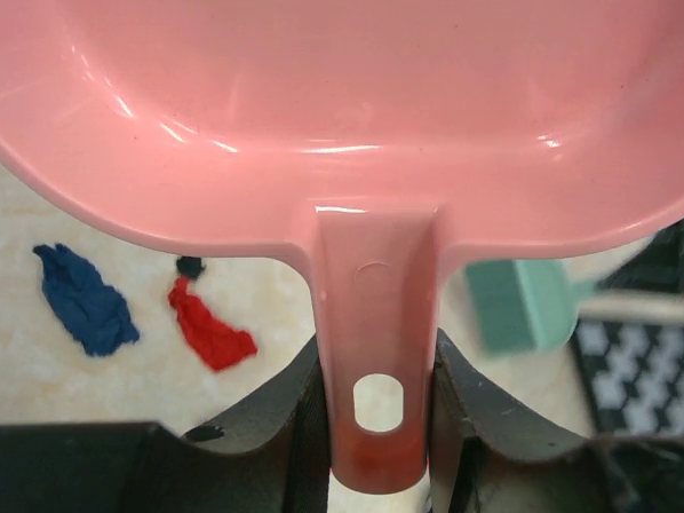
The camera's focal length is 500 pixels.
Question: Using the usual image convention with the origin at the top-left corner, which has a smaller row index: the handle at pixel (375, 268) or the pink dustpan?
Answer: The pink dustpan.

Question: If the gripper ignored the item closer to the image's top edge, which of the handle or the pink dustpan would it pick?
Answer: The handle.

